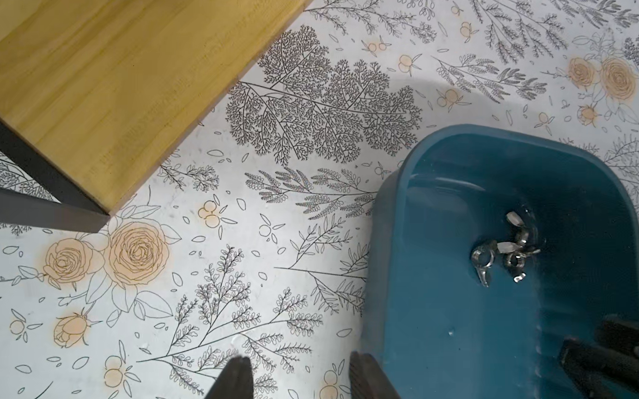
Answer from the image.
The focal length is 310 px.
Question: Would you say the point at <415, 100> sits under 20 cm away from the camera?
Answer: no

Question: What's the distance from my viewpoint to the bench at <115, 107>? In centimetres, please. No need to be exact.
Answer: 19 cm

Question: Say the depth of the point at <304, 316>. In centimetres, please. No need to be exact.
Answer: 22 cm

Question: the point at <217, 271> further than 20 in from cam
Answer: no

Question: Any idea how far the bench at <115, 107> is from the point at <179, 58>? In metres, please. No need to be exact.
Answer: 0.05 m

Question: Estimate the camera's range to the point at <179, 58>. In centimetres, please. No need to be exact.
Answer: 21 cm

